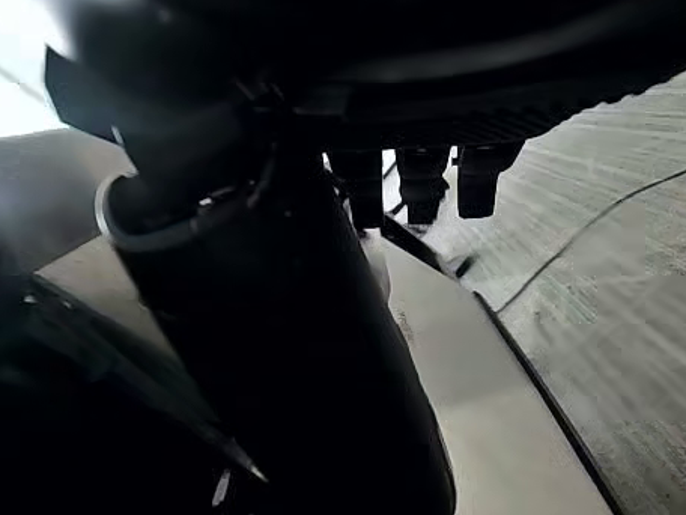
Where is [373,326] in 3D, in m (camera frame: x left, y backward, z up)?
(-0.006, -0.081, -0.012)

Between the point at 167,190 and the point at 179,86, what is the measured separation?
1.4 cm

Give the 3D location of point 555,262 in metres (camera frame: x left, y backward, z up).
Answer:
(-0.416, -0.872, -0.010)

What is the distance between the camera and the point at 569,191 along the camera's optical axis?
3.163 ft

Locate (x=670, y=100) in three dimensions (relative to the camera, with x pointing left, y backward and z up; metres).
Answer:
(-0.613, -0.839, 0.294)

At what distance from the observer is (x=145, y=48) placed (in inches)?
2.12

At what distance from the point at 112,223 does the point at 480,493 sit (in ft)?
0.58

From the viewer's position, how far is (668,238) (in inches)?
26.39

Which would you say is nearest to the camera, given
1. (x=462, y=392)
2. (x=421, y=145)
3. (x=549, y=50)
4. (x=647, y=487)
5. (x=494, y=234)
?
(x=549, y=50)

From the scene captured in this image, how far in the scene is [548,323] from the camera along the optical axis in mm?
800

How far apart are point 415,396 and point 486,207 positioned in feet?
0.21

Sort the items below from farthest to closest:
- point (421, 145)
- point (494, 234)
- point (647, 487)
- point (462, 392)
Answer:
1. point (494, 234)
2. point (647, 487)
3. point (462, 392)
4. point (421, 145)

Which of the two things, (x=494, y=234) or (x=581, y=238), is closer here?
(x=581, y=238)

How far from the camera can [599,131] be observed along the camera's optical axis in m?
0.99

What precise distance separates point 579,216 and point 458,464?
83.8 cm

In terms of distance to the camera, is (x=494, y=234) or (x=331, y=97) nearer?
(x=331, y=97)

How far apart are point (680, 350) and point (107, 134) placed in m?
0.69

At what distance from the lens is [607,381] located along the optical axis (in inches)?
24.72

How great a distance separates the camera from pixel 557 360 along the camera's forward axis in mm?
734

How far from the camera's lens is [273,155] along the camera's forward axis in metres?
0.06

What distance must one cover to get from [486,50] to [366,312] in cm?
4.6

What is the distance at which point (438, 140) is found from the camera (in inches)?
2.72
